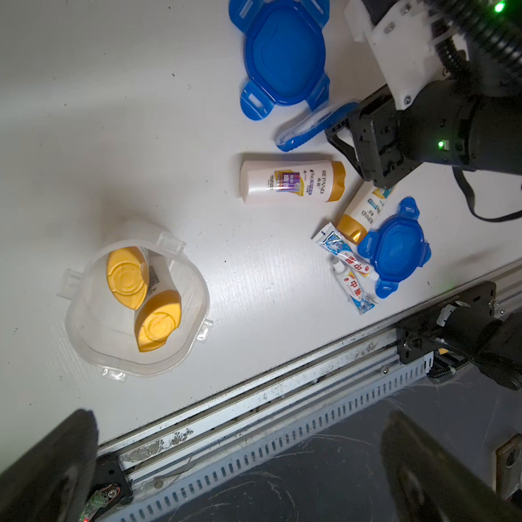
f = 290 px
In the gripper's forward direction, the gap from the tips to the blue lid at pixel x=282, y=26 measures 28 centimeters.
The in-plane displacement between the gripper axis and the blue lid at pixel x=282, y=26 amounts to 4 centimeters to the right and 15 centimeters up.
